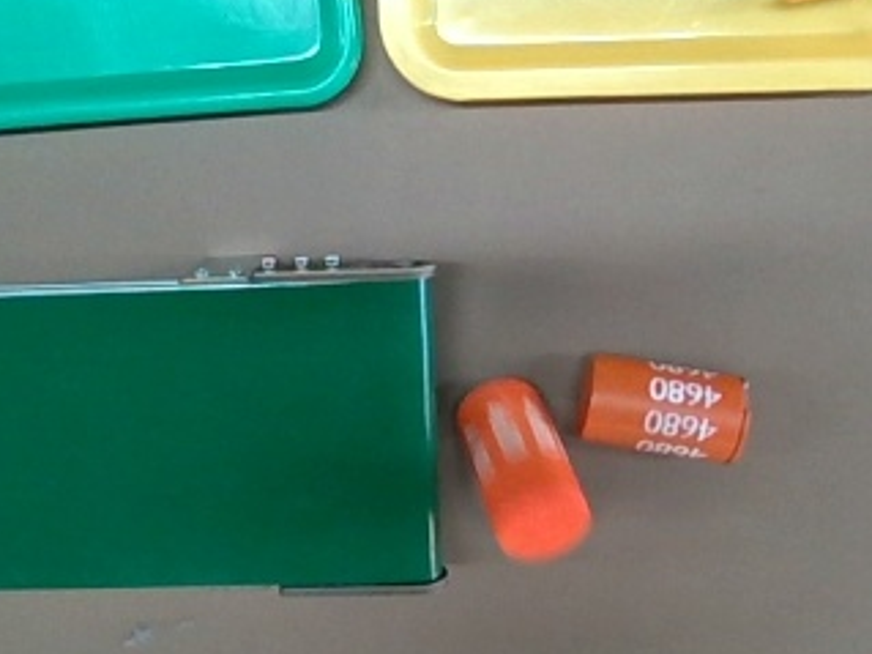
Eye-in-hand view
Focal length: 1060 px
Prompt: Is the orange cylinder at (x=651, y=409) wider than 2cm across? Write 1 for yes and 0 for no.
Response: 1

Prompt: which way would the orange cylinder have to go, left or right, to be in the middle of the frame horizontally?
Response: Left.

